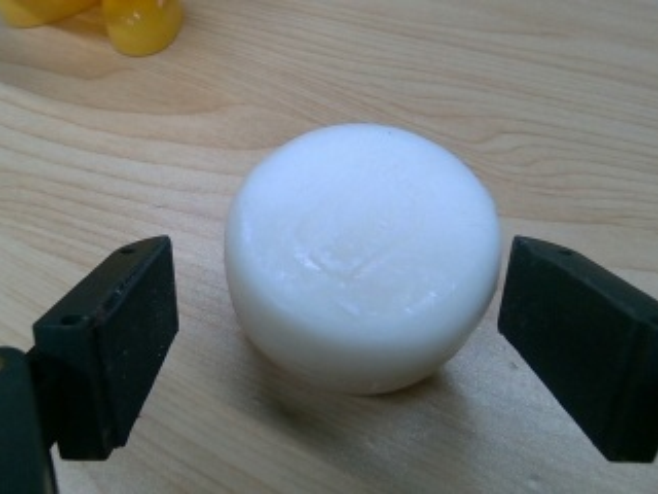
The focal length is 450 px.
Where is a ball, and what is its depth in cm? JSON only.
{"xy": [362, 299], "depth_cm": 9.0}
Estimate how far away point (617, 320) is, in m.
0.067
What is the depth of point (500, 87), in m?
0.176
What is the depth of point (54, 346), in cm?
6.4
